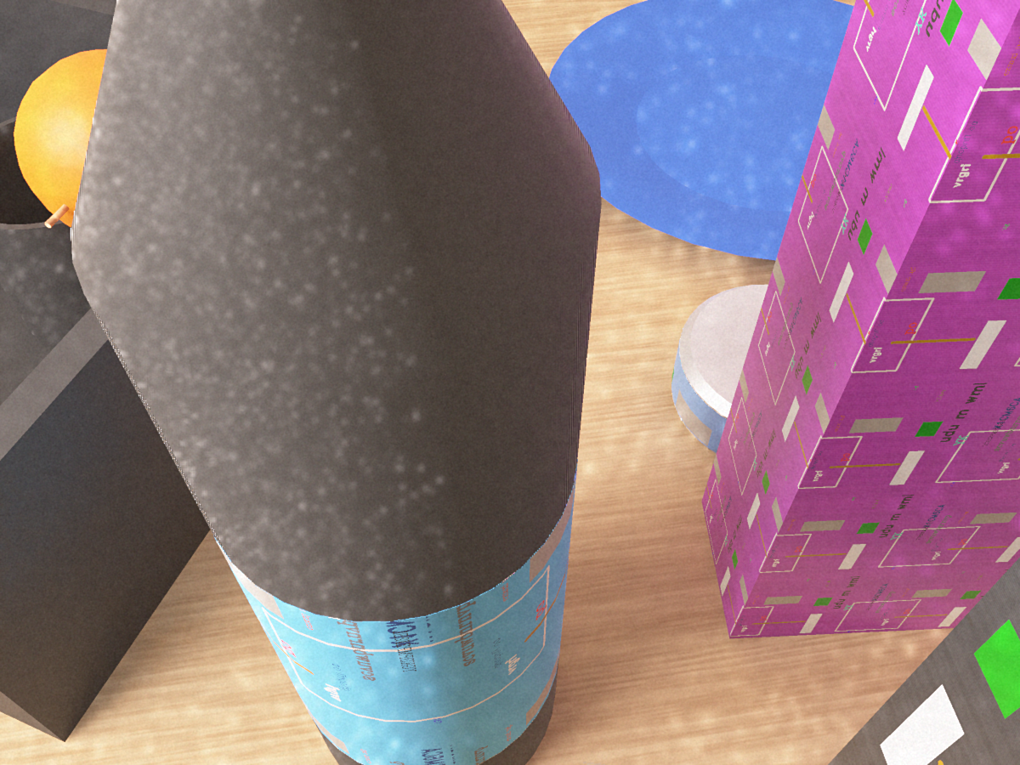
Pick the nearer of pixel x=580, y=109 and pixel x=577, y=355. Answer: Pixel x=577, y=355
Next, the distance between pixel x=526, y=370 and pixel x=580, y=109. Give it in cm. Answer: About 41.8 cm
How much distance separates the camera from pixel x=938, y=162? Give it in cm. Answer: About 17.4 cm
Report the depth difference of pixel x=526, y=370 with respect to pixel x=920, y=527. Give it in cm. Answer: About -13.9 cm
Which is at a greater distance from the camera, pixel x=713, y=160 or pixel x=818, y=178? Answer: Pixel x=713, y=160
